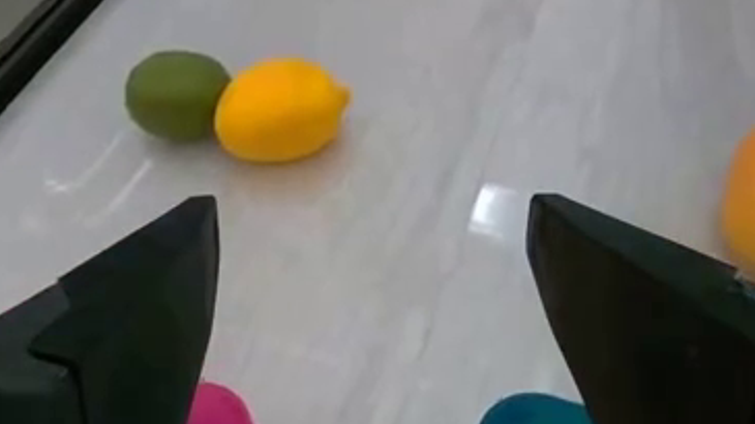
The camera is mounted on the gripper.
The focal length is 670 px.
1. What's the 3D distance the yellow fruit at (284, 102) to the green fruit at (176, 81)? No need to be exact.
0.06m
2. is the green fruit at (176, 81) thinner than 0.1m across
yes
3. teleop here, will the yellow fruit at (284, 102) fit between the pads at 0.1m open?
yes
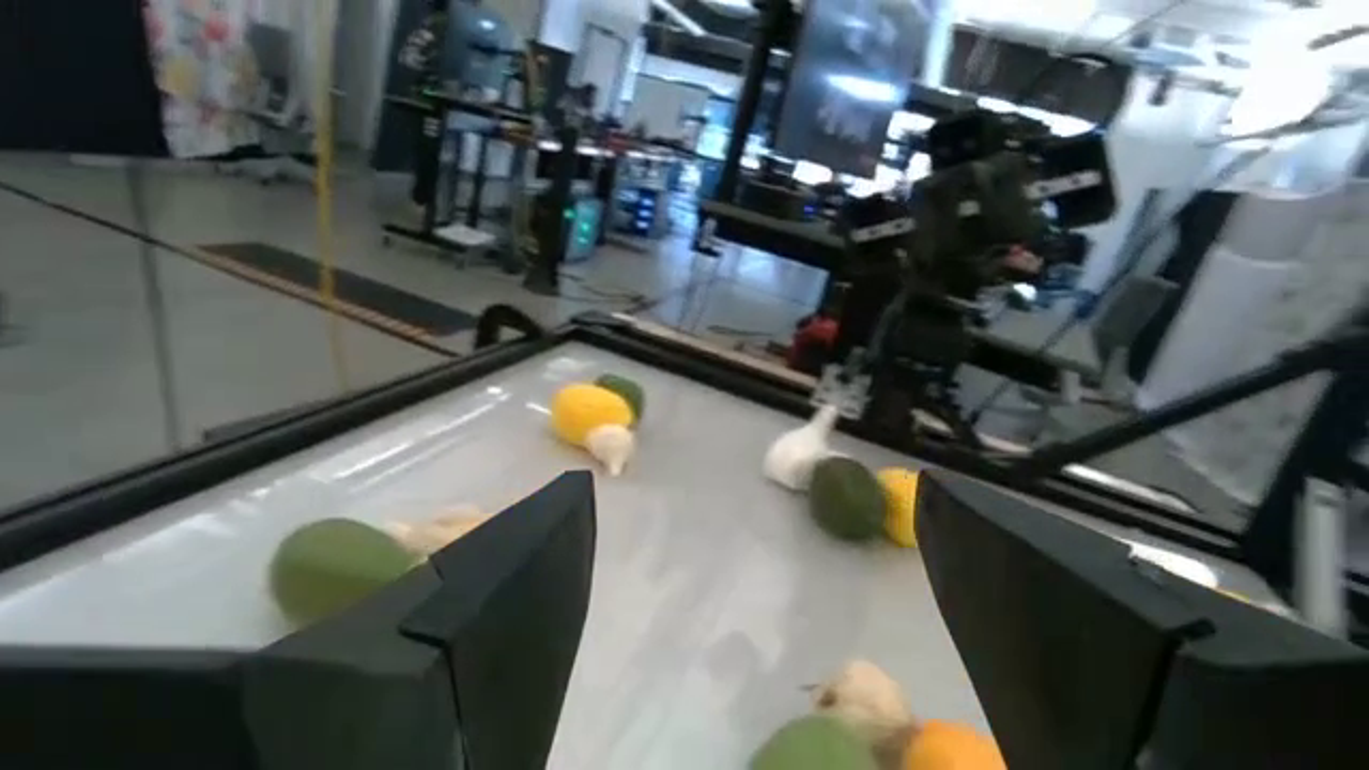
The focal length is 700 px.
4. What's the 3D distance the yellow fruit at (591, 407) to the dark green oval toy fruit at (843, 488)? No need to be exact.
0.20m
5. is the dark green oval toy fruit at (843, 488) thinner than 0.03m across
no
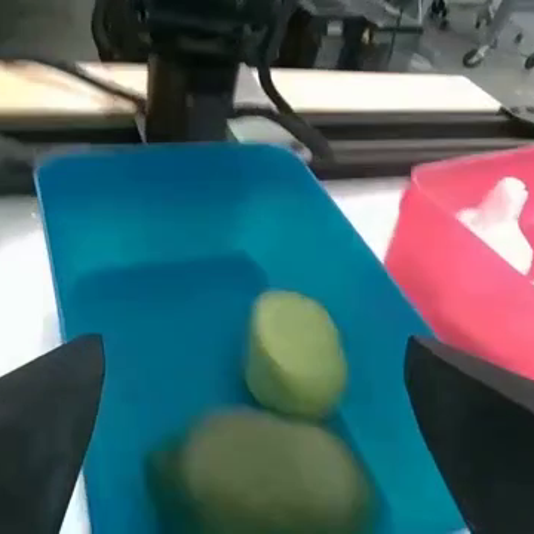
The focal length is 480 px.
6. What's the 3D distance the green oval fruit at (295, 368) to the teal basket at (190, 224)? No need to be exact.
0.11m
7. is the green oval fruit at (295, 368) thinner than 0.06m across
yes
